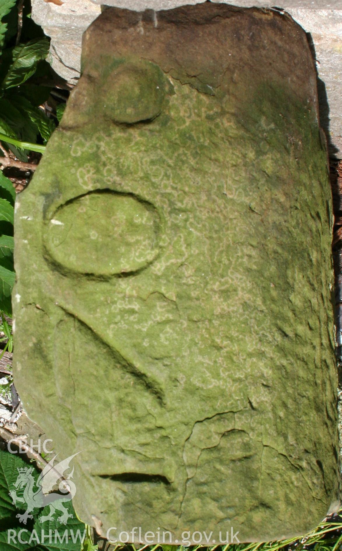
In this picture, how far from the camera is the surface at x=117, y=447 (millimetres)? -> Around 715 millimetres.
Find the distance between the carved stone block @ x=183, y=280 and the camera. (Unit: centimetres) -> Roughly 70.5 centimetres.
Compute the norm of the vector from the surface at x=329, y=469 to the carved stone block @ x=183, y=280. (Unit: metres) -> They're about 0.293 metres apart.
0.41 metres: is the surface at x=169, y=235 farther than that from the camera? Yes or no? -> Yes.
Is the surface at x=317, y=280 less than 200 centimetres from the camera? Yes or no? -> Yes.
